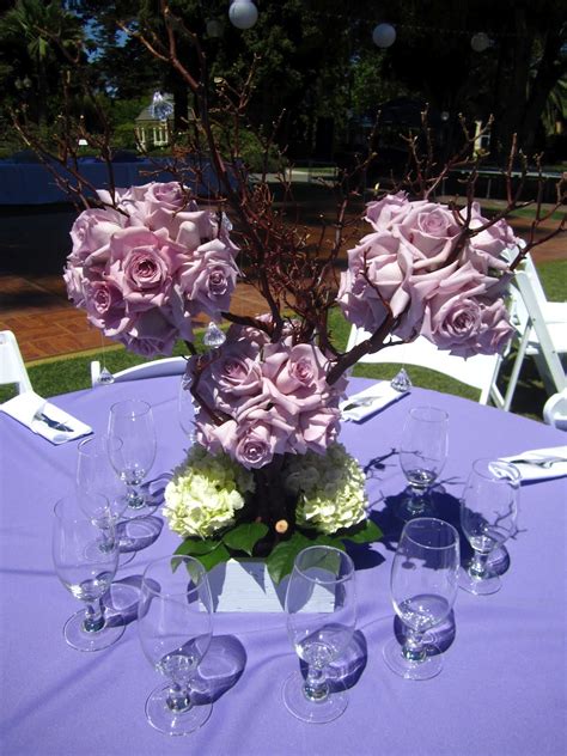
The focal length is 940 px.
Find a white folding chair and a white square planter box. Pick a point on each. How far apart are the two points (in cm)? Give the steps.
White folding chair: at (439, 363), depth ≈ 205.7 cm
White square planter box: at (256, 589), depth ≈ 109.6 cm
Gap across the image ≈ 46.7 cm
Depth gap = 205.7 - 109.6 = 96.1 cm
Distance = sqrt(gap across the image^2 + depth gap^2) = sqrt(46.7^2 + 96.1^2) = 106.8 cm
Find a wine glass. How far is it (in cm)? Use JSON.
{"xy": [175, 639], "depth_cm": 95.8}
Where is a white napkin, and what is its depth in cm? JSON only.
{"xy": [373, 406], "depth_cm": 164.5}
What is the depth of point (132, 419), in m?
1.288
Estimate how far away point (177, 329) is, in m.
0.949
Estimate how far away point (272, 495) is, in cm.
109.7
